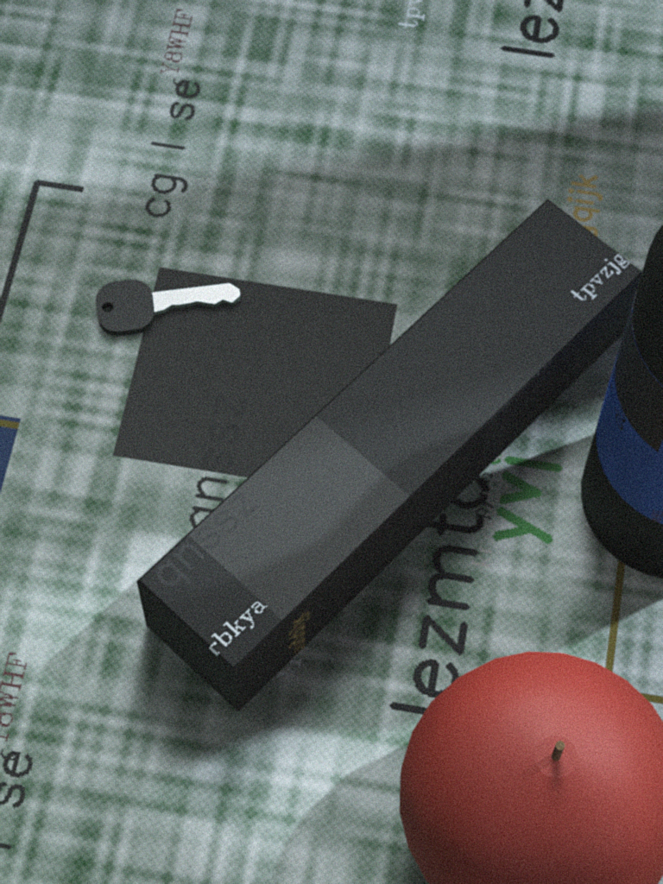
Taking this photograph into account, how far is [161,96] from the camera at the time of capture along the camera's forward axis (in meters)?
0.713

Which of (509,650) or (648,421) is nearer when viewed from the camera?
(648,421)

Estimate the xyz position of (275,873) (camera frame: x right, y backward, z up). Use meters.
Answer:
(-0.017, -0.589, -0.130)

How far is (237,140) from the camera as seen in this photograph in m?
0.705

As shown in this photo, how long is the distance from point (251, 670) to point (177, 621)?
0.090 ft

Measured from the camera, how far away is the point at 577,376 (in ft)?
2.169

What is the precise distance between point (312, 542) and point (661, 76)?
0.797 feet

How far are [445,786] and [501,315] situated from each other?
165mm

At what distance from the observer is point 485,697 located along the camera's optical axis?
543 millimetres

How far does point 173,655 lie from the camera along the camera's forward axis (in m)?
0.619

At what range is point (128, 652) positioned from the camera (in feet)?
2.032

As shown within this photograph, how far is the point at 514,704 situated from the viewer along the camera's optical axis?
0.538m

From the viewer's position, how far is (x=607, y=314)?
0.636 m

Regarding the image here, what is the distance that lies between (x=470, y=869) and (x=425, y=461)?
133mm

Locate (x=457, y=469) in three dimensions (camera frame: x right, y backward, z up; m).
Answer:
(0.040, -0.619, -0.009)

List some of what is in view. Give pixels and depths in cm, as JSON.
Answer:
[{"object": "key", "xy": [147, 304], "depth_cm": 67.1}]

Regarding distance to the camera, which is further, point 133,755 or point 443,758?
point 133,755
